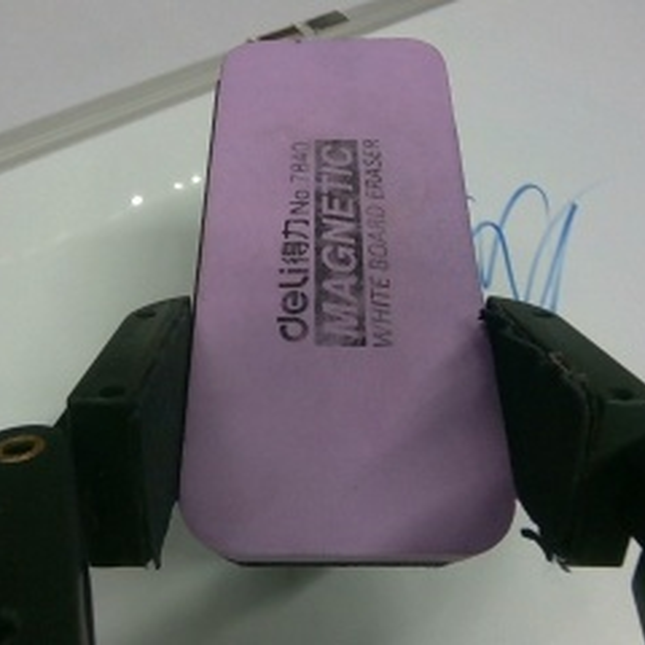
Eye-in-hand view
**What does the purple whiteboard eraser measure across? I need it in mm. Answer in JSON.**
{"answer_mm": 46}

**From this vantage point, how far off is the purple whiteboard eraser? I need it in mm. Answer in JSON.**
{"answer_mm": 85}

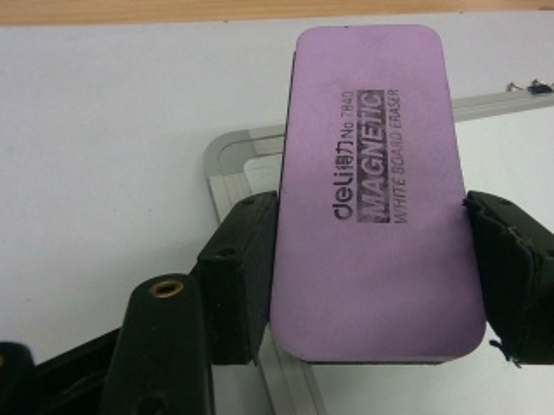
**What does the purple eraser measure across? I need it in mm. Answer in JSON.**
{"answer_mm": 45}

**From this vantage point, how far off is the purple eraser? I need it in mm. Answer in JSON.**
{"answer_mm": 83}

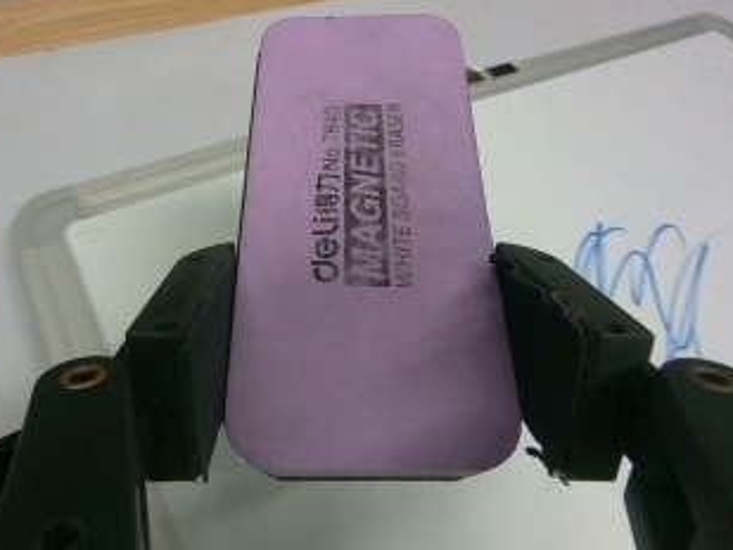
**From this vantage point, how far off is the purple eraser? I need it in mm. Answer in JSON.**
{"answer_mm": 84}

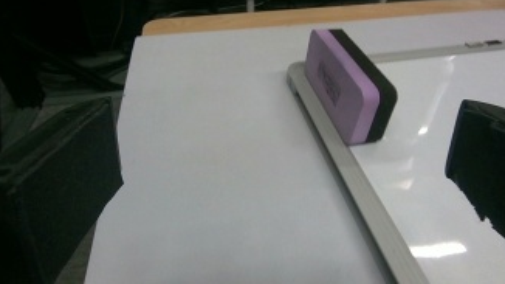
**From this vantage point, how far off is the eraser at [353, 90]? I need it in mm. Answer in JSON.**
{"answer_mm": 242}

